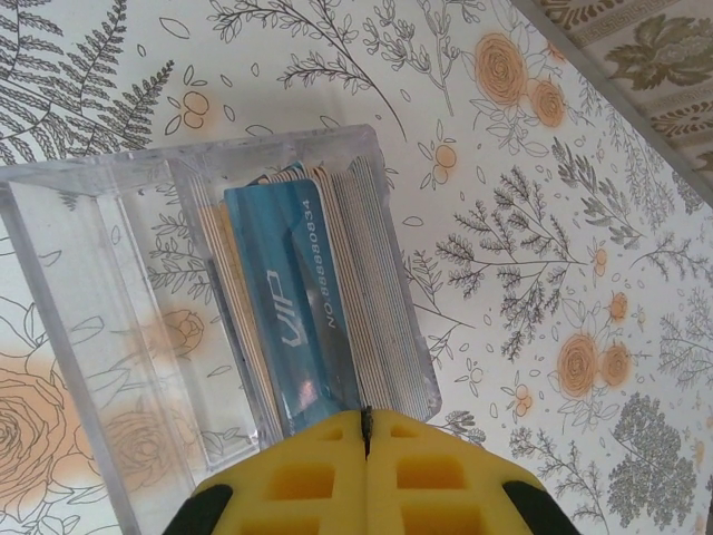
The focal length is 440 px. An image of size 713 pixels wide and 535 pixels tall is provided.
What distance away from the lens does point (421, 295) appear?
209mm

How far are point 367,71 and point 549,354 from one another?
0.614ft

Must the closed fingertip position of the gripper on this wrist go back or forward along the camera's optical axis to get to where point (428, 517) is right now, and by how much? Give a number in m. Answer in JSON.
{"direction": "back", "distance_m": 0.036}

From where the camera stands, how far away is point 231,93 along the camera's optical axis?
0.540ft

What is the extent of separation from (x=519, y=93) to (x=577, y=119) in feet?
0.176

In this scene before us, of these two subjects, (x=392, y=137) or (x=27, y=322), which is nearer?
(x=27, y=322)

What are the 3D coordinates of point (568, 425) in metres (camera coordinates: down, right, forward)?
(0.097, 0.128, 0.265)

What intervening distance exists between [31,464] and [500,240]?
219 millimetres

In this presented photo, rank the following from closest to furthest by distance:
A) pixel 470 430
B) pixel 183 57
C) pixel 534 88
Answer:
pixel 183 57
pixel 470 430
pixel 534 88

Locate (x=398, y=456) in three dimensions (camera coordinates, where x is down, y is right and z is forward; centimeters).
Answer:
(3.0, 0.6, 7.0)

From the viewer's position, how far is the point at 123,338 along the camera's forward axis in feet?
0.481

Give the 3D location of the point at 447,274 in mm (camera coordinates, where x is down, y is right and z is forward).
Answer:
(4, 44, 217)

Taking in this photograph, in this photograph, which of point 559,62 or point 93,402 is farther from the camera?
point 559,62

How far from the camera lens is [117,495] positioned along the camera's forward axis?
0.146 m

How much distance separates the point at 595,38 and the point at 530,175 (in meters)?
0.117

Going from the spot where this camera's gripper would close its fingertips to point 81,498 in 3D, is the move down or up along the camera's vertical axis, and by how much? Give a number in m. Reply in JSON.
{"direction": "down", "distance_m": 0.040}

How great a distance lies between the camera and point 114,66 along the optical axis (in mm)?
145

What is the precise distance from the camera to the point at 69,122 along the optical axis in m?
0.139

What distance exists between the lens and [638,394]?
0.996 feet

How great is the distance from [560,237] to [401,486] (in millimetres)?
231

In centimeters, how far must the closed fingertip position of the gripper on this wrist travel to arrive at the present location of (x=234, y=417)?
9.0

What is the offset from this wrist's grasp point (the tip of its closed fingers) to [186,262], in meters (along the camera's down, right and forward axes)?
(-0.037, -0.064, 0.064)

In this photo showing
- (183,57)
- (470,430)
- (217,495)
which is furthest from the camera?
(470,430)

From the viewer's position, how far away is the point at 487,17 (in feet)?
0.761

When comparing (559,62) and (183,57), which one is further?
(559,62)

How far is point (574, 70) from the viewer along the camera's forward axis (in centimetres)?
26.8

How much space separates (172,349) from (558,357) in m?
0.215
